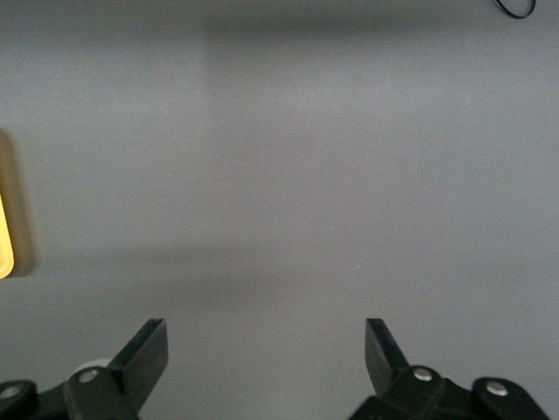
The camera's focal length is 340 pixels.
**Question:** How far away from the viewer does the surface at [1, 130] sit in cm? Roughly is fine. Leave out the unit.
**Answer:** 56

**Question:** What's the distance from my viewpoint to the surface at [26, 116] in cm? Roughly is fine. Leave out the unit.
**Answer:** 55

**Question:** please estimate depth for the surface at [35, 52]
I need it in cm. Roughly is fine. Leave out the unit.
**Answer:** 54

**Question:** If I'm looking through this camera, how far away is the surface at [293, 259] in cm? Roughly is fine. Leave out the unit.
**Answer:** 60

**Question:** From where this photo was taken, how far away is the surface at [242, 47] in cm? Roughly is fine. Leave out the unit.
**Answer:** 54

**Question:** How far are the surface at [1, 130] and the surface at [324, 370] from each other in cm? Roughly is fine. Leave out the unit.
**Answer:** 71

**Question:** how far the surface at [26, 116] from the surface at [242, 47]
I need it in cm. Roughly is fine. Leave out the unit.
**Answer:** 38

